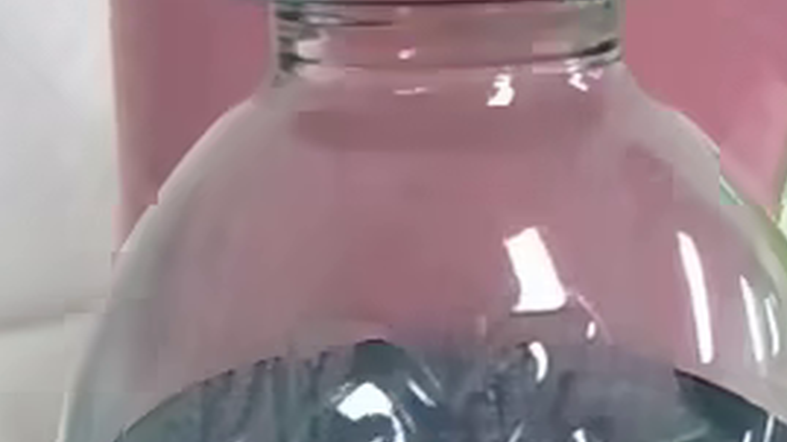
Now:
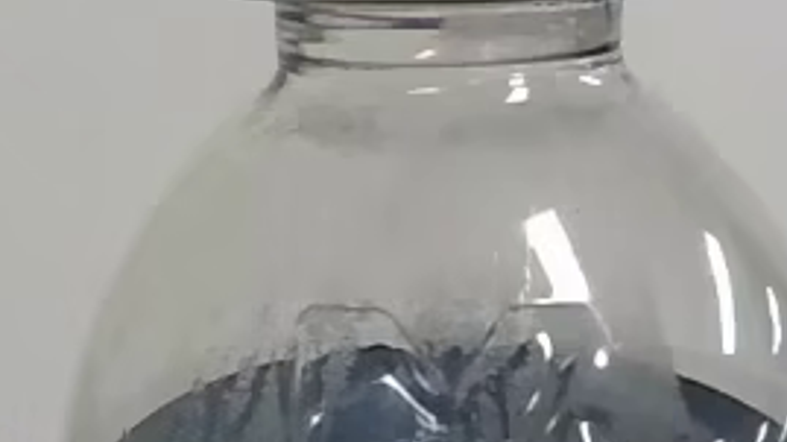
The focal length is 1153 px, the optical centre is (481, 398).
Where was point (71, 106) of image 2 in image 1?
out of view
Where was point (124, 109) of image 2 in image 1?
out of view
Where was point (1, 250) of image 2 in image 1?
out of view
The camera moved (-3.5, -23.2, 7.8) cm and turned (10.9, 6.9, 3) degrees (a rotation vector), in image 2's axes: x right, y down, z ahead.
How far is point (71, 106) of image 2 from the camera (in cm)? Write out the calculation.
Match in image 1: out of view, so can't triangulate
Depth by eye ≈ 28.0 cm
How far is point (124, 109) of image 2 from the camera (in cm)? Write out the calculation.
Match in image 1: out of view, so can't triangulate
Depth by eye ≈ 28.9 cm
